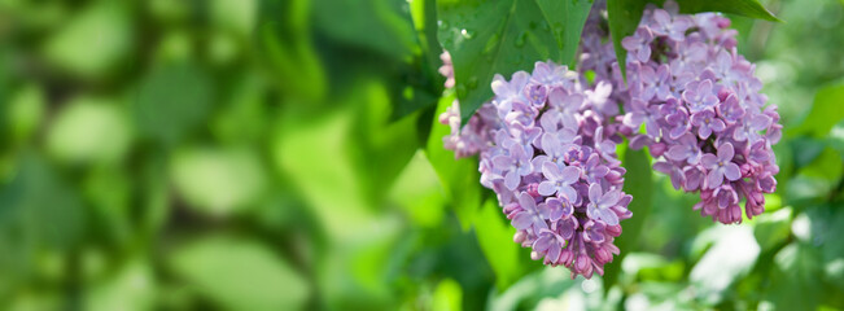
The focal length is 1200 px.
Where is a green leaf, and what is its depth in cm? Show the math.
Location: (638, 207)
Edges: (608, 289), (644, 150)
Apparent size = √((644 - 608)² + (289 - 150)²) = 144 px
Actual size ≈ 6.5 cm
Depth = focal length · actual size / apparent size = 1200 · 6.5 / 144 = 54.2 cm
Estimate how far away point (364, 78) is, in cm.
54.5
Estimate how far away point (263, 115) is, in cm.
54.1
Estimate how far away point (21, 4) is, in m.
0.486
